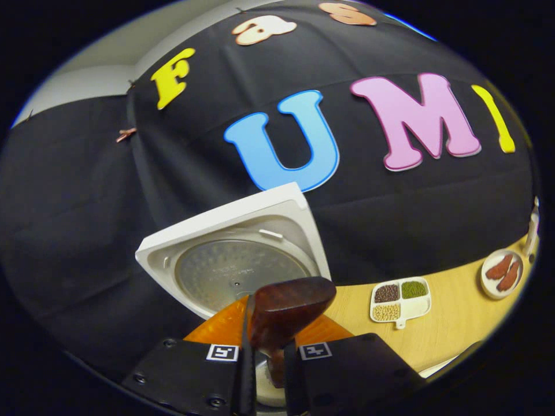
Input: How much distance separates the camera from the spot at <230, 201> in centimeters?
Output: Estimated at 63.2 centimeters.
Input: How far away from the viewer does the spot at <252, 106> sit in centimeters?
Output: Roughly 49.3 centimeters.
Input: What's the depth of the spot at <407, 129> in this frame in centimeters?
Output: About 36.7 centimeters from the camera.
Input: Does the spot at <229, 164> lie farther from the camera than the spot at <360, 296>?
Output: Yes.
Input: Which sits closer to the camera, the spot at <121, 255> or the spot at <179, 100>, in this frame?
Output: Pretty sure it's the spot at <179, 100>.
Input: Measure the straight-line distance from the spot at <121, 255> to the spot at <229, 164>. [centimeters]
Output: Around 78.1 centimeters.
